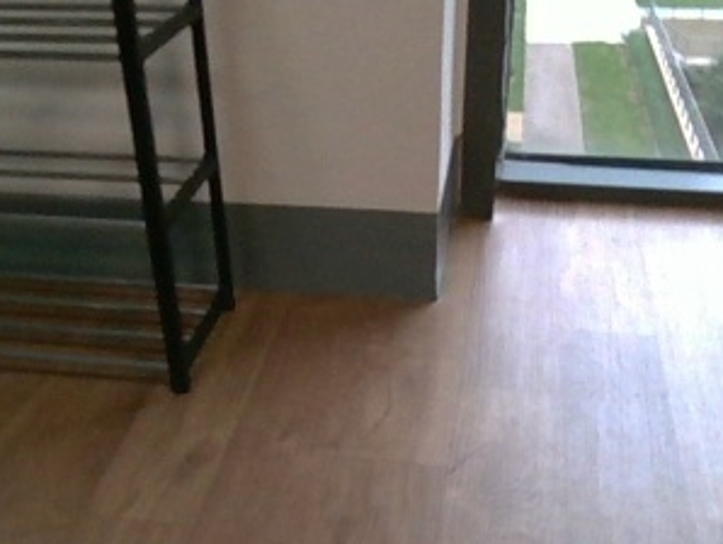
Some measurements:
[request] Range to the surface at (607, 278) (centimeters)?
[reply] Estimated at 132.5 cm.
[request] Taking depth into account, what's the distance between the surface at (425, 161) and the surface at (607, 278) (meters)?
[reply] Straight line: 0.319 m.
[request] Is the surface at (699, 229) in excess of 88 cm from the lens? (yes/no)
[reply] Yes.
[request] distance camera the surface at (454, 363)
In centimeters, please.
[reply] The surface at (454, 363) sits about 111.9 cm away.
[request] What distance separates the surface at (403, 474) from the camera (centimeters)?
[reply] I'd estimate 92.2 cm.
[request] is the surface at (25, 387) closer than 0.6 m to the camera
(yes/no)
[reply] No.
